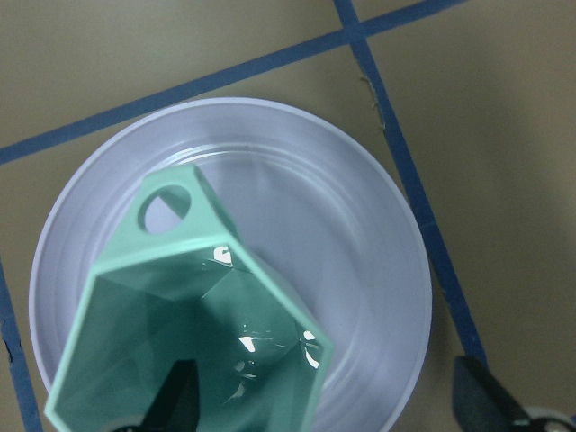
Q: Is the point at (109,357) or is the point at (464,260) the farther one from the camera?
A. the point at (109,357) B. the point at (464,260)
A: B
Q: Please give distance of the point at (125,193) from the point at (117,93).
A. 2.1 cm B. 11.3 cm C. 6.4 cm D. 3.6 cm
A: C
Q: The point at (125,193): more than 9 cm from the lens or not?
A. No B. Yes
A: B
Q: How far away from the viewer does the point at (240,35) sit?
A. 12.2 cm B. 24.4 cm
A: B
